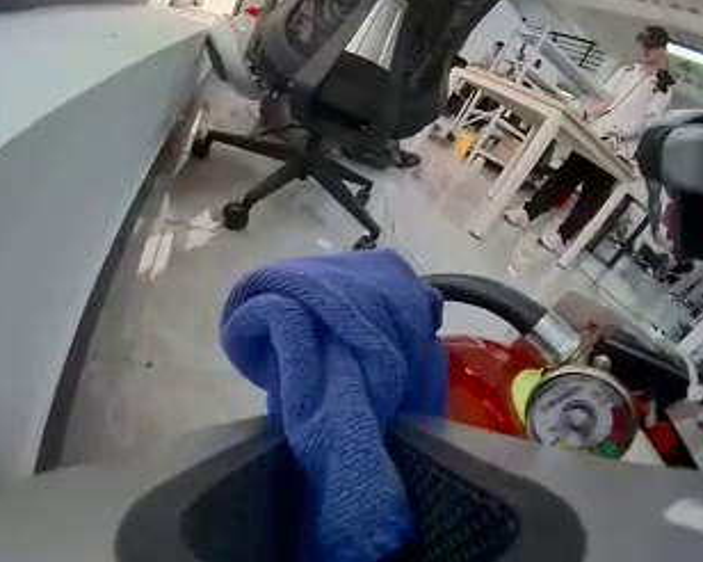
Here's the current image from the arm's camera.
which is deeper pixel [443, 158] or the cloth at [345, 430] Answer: pixel [443, 158]
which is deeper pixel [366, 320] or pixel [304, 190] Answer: pixel [304, 190]
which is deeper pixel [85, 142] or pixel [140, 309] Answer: pixel [140, 309]
